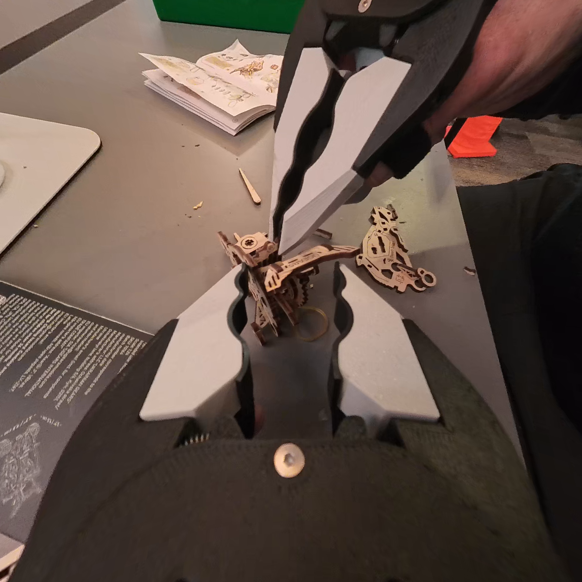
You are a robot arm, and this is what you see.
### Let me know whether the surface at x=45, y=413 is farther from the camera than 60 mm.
yes

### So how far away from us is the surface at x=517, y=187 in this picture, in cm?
28.0 cm

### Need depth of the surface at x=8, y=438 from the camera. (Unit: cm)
11.5 cm

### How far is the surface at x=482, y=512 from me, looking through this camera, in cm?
4.5 cm

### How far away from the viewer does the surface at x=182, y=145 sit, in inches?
10.7 in

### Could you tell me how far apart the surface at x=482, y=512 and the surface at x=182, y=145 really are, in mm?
343 mm

